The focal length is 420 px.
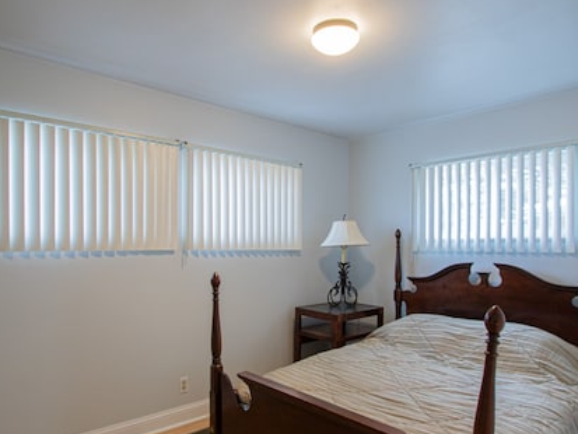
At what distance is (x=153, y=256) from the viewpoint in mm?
3030

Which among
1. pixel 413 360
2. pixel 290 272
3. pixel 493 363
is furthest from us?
pixel 290 272

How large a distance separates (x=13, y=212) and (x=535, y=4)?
2.96m

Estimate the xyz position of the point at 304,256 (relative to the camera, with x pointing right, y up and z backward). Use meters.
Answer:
(0.15, -0.40, -4.13)

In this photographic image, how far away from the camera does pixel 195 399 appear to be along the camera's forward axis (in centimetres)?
319

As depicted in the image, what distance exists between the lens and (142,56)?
2586mm

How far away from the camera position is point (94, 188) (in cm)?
276

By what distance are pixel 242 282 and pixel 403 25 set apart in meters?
2.25

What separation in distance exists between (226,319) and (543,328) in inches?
93.4

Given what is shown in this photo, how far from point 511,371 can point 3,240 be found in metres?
3.13

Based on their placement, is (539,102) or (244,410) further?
(539,102)

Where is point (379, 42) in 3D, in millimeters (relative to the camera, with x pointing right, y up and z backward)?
(503, 965, -2446)

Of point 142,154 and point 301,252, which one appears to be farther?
point 301,252

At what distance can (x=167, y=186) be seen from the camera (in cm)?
312

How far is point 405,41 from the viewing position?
243cm

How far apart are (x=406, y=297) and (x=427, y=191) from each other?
985 millimetres

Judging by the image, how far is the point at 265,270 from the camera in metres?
3.76

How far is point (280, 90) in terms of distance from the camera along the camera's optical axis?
3169 mm

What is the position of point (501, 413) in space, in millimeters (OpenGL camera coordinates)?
(996, -928, -1965)

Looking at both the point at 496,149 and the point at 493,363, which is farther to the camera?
the point at 496,149

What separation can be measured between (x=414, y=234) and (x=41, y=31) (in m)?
3.24

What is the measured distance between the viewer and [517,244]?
3348 millimetres

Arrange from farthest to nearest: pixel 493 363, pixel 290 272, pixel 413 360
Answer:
pixel 290 272 > pixel 413 360 > pixel 493 363
